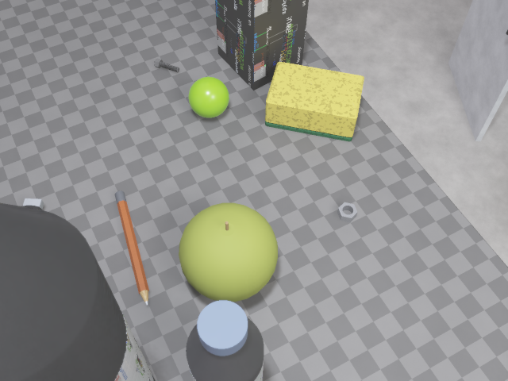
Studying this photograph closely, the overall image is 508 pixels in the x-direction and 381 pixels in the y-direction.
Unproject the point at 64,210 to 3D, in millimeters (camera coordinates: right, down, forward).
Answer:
(-182, 19, 554)

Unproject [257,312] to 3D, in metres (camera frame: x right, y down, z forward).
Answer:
(0.003, 0.105, 0.499)

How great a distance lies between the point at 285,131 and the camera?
0.611 meters

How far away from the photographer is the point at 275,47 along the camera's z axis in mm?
609

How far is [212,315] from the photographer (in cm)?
34.4

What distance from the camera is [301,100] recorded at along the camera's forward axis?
582mm

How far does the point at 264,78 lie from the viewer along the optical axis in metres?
0.638

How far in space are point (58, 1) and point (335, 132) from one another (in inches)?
15.61

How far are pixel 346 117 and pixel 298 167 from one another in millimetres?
69

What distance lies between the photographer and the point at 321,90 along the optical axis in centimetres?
59.0

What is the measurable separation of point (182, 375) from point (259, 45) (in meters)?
0.329

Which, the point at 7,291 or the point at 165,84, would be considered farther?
the point at 165,84

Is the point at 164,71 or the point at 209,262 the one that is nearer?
the point at 209,262

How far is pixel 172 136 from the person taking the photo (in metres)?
0.606

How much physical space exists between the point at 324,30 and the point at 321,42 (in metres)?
0.052

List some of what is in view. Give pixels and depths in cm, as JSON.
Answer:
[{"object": "pencil", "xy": [132, 246], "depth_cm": 52.4}, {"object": "bottle", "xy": [225, 345], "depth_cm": 33.4}]

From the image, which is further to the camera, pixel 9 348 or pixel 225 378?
pixel 225 378

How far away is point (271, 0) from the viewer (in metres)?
0.554
